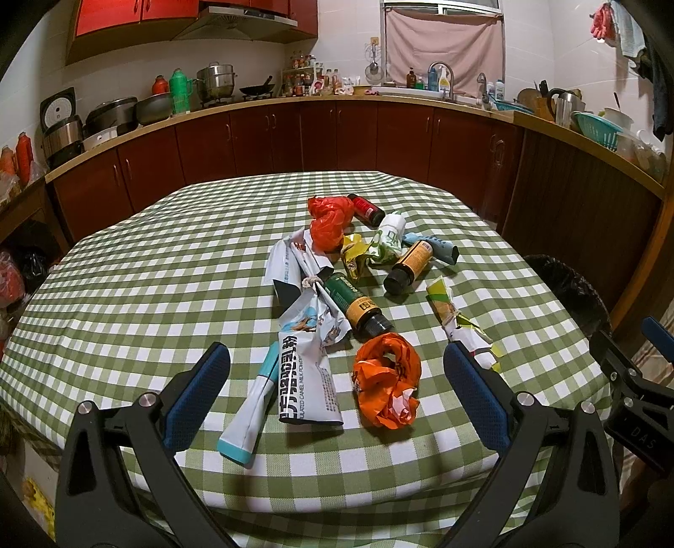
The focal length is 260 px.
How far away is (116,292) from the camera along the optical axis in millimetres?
235

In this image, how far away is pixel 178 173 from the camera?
111.5cm

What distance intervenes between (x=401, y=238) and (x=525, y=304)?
15.4cm

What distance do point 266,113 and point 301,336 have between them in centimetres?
183.2

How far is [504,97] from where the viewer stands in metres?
1.425

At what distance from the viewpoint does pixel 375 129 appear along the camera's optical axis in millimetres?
1639

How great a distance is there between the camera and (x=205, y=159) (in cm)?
123.7

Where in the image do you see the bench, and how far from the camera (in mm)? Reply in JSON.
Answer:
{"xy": [127, 295], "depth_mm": 231}

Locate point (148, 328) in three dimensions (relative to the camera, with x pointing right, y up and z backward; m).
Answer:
(-0.183, -0.054, -0.198)

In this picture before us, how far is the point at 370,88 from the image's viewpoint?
1.839 m

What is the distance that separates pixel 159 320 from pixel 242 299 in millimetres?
90

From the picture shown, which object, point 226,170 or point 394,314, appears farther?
point 226,170

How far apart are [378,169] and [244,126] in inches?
39.63

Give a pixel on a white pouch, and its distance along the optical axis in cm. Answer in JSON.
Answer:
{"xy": [306, 375], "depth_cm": 13.8}

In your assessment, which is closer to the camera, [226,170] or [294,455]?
[294,455]

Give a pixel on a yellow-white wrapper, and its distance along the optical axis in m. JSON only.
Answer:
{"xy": [455, 316], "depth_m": 0.186}

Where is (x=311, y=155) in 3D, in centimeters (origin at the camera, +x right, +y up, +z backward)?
(-21.5, 96.8, -199.7)

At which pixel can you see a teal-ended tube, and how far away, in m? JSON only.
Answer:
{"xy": [249, 417], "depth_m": 0.131}

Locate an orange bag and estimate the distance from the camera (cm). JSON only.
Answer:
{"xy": [388, 380], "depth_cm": 13.5}

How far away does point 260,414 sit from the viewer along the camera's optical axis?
0.135m

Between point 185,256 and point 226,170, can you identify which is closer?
point 185,256

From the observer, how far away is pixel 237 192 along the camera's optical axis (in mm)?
495

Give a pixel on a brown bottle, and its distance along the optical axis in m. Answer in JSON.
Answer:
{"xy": [411, 266], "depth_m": 0.227}
